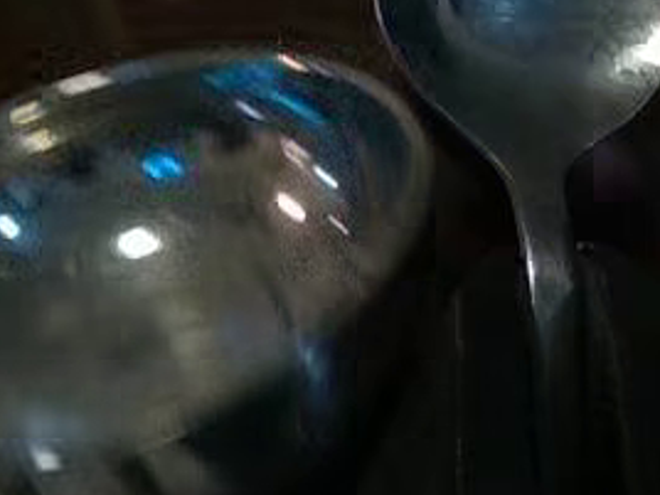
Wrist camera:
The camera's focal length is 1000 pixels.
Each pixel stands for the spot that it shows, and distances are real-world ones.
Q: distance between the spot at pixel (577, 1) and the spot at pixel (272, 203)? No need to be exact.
about 0.17 metres
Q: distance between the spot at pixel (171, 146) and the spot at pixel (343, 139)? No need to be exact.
about 0.06 metres
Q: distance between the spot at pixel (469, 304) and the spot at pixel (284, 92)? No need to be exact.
about 0.21 metres
